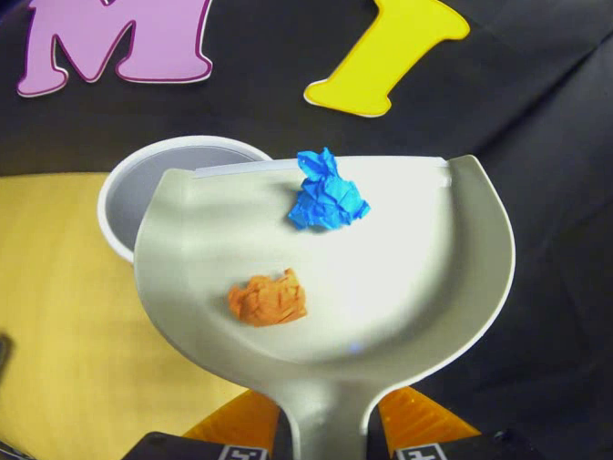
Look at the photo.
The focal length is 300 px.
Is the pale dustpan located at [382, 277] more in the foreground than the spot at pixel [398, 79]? yes
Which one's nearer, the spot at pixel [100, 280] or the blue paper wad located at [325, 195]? blue paper wad located at [325, 195]
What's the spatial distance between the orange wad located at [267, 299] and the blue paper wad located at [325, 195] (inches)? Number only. 3.0
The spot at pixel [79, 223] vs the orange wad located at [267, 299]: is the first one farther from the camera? yes
